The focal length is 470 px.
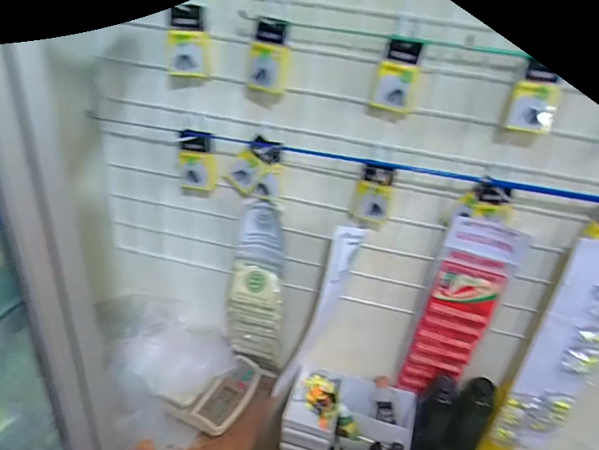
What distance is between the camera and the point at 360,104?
2.184 ft

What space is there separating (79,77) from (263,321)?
0.492 meters

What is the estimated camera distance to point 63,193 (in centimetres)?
34.6

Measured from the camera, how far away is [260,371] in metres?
0.902

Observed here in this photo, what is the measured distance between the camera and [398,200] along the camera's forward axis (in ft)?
2.351

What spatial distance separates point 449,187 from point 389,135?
11.6cm

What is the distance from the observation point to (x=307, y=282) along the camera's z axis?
827 mm

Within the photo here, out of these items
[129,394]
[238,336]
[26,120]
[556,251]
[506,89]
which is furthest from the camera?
[238,336]

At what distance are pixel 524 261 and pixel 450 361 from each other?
223 millimetres

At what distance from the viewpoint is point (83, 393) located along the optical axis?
43.3cm

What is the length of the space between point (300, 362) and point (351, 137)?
1.521 feet

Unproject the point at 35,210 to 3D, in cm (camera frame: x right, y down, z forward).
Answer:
(-18.6, -1.0, 33.0)

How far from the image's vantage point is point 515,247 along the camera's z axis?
70.1cm

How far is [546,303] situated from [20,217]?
736 millimetres

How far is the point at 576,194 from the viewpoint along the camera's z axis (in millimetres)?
590

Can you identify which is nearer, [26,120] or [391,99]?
[26,120]

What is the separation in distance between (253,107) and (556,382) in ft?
2.144

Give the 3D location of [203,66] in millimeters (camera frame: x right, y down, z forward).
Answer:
(-138, -228, 670)

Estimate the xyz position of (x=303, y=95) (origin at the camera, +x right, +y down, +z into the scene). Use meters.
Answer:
(0.006, -0.188, 0.676)

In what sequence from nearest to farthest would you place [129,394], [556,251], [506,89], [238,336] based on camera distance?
1. [506,89]
2. [556,251]
3. [129,394]
4. [238,336]

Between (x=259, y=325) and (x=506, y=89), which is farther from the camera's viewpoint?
(x=259, y=325)

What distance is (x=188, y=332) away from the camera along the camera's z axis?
2.958 feet

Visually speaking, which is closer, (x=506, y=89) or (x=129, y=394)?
(x=506, y=89)
